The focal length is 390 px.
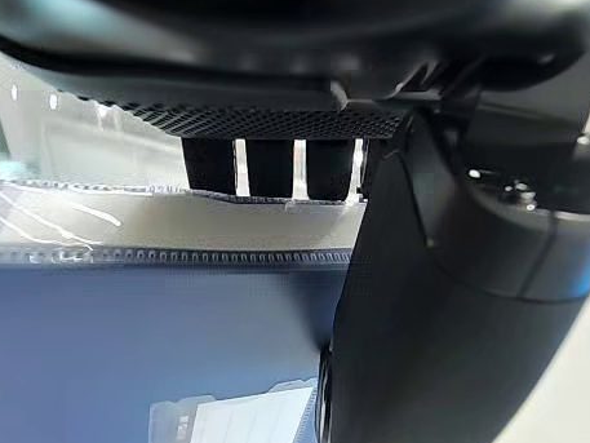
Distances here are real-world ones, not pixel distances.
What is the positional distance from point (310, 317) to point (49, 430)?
0.103 meters

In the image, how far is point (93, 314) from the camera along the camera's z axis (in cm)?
11.2

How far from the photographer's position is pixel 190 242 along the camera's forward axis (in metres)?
0.101

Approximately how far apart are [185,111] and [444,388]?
0.072m

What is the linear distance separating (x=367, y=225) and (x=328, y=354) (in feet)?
0.136

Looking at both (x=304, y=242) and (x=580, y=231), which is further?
(x=304, y=242)

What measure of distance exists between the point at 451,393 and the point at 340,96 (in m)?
0.055

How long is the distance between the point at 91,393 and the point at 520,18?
0.149 meters

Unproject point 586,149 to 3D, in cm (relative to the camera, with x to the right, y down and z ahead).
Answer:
(4.5, -1.1, 5.8)

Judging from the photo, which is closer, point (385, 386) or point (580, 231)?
point (580, 231)

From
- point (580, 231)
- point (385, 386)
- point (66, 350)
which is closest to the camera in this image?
point (580, 231)

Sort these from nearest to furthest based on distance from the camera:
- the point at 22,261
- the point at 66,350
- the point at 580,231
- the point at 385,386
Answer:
1. the point at 580,231
2. the point at 385,386
3. the point at 22,261
4. the point at 66,350

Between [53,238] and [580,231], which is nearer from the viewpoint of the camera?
[580,231]

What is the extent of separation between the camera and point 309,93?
0.197 ft

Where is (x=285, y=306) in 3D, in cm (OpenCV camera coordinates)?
(-0.2, 2.2, 10.3)

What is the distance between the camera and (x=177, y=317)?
11.0 cm

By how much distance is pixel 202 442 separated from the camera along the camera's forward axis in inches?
5.25

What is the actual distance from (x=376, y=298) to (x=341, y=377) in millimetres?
24

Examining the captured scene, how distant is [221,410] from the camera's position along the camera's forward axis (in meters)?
0.125

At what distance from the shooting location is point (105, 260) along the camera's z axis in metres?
0.100

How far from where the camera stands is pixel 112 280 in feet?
0.339

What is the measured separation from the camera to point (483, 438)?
3.01 inches

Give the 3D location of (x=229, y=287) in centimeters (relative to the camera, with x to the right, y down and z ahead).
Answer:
(-1.7, 1.7, 10.0)
